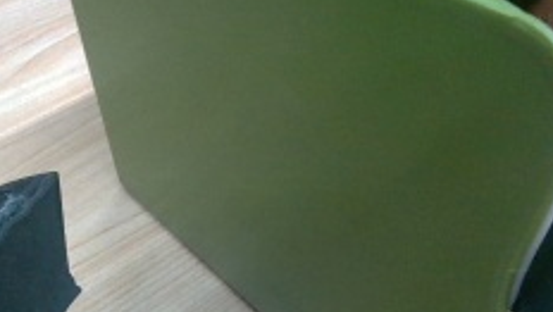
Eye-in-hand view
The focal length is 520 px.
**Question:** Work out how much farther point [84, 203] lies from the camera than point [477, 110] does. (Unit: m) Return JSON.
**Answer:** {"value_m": 0.129}

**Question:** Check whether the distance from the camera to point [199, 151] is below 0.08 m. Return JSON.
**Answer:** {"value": false}

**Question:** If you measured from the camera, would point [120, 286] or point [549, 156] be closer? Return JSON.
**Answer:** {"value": "point [549, 156]"}

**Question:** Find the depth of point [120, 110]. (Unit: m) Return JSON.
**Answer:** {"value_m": 0.168}

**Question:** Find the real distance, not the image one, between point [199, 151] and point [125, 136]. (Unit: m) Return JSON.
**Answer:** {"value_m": 0.047}

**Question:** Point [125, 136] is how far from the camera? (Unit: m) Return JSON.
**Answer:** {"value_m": 0.177}

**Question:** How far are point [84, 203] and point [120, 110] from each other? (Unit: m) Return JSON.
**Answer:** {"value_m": 0.057}

